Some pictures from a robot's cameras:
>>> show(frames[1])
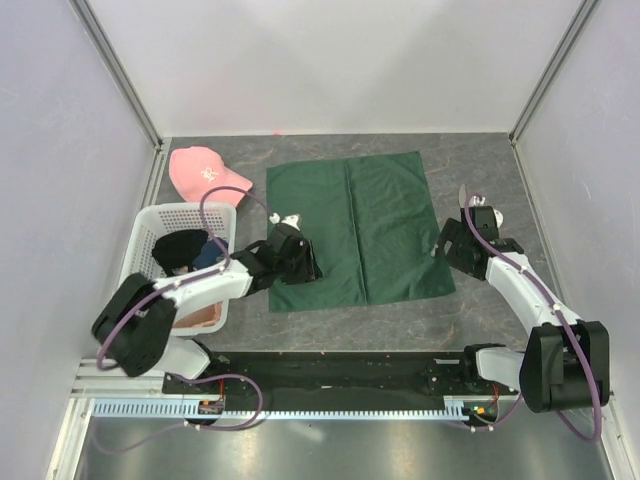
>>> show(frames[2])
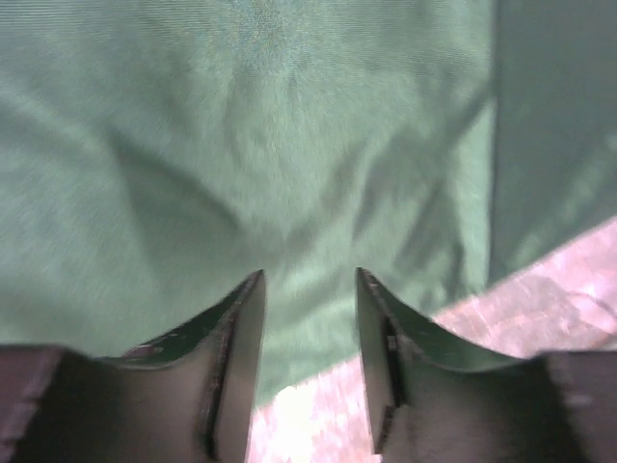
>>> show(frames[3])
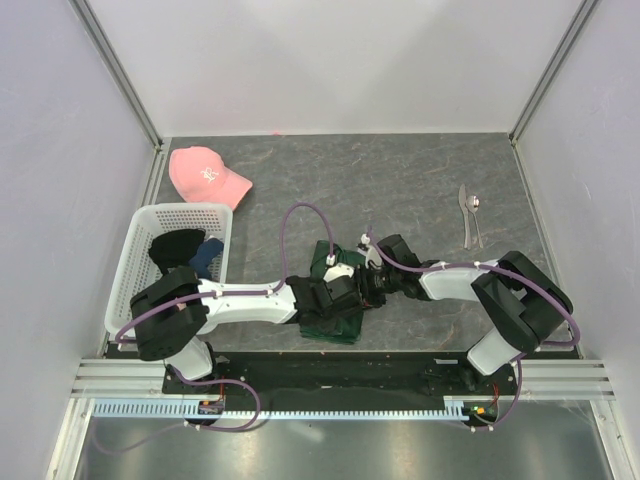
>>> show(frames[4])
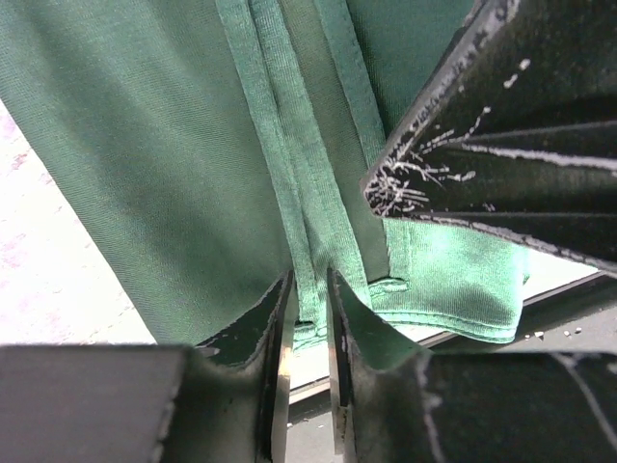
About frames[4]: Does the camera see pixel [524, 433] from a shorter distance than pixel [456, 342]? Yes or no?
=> Yes
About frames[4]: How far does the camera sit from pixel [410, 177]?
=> Relative to the camera, pixel [410, 177] sits at a depth of 89 millimetres.
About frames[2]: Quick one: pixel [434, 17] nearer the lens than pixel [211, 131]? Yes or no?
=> No
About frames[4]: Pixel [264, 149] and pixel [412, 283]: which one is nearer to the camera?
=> Measured from the camera, the closer of pixel [264, 149] and pixel [412, 283] is pixel [264, 149].
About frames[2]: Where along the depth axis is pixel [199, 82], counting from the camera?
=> Pixel [199, 82] appears at a camera distance of 136 millimetres.
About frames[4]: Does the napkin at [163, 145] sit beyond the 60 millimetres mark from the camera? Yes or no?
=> Yes
